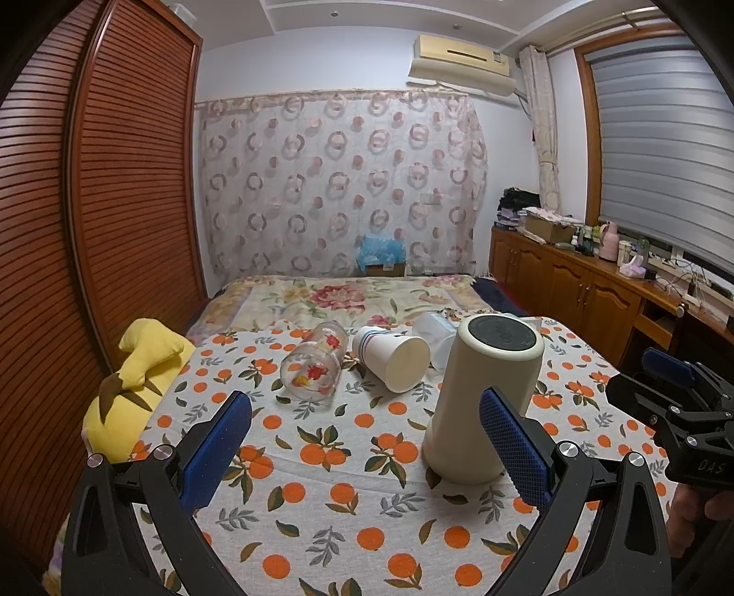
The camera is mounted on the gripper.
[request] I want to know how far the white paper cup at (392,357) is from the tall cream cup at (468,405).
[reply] 13 cm
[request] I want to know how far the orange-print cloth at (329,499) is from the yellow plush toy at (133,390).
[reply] 47 cm
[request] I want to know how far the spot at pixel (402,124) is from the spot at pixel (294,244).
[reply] 129 cm
